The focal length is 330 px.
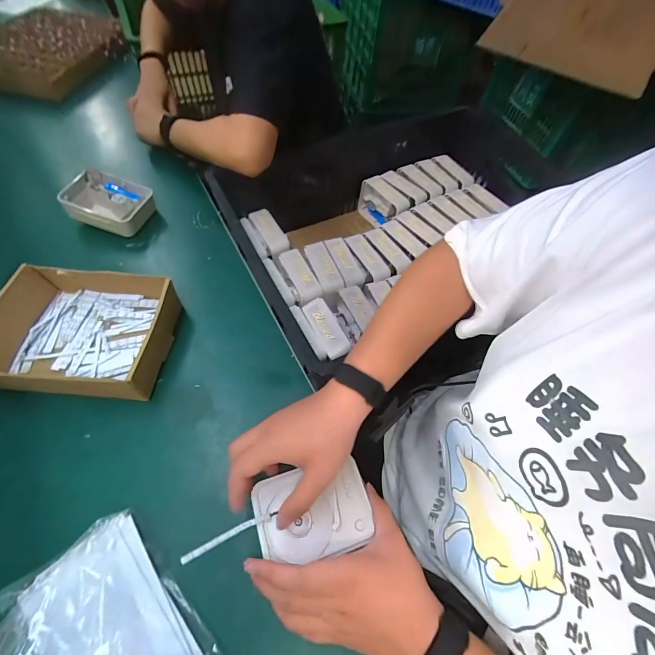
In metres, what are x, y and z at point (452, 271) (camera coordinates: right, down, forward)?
(0.149, -0.066, 0.390)

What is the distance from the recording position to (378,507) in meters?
0.38

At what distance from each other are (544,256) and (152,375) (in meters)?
0.49

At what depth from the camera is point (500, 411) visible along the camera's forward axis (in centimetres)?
28.4

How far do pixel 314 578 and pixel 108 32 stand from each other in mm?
1395

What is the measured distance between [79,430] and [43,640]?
209 millimetres

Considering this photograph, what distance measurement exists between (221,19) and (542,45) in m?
0.77

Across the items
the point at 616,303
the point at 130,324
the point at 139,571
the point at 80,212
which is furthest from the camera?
the point at 80,212

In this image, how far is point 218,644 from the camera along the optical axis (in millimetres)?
331

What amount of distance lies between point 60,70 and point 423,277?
1101mm

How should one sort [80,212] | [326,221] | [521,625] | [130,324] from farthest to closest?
[326,221]
[80,212]
[130,324]
[521,625]

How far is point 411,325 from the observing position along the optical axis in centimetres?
40.1

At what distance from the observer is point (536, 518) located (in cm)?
25.6

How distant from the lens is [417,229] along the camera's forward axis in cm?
69.3

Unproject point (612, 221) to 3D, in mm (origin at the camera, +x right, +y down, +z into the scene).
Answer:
(195, -72, 224)

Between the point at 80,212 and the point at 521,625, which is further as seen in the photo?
the point at 80,212

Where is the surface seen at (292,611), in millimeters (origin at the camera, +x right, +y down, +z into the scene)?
(-33, 272, 313)

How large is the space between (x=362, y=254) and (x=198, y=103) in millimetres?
864

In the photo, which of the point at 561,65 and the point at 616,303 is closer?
the point at 616,303

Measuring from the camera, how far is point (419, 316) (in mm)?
402

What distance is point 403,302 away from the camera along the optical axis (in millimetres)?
406

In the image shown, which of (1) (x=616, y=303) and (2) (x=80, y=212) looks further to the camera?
(2) (x=80, y=212)

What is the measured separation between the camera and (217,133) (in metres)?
0.56
